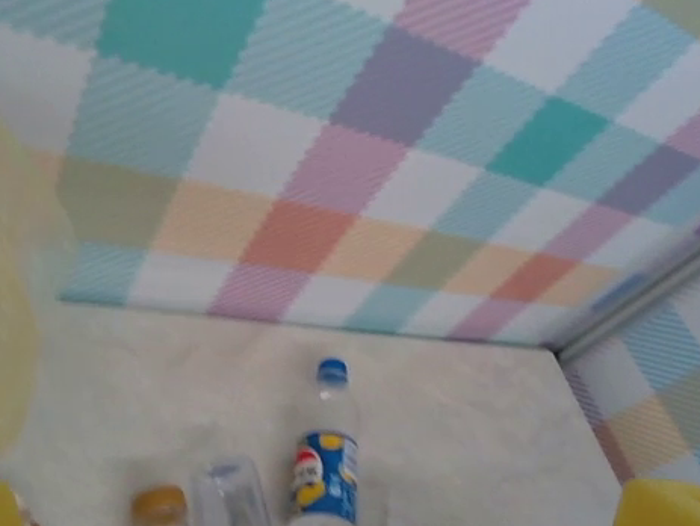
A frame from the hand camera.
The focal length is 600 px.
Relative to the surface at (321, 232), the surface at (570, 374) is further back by 37 cm.
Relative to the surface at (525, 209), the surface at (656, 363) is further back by 22 cm.
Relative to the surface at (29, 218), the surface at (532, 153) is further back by 35 cm.
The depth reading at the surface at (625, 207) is 69 cm.
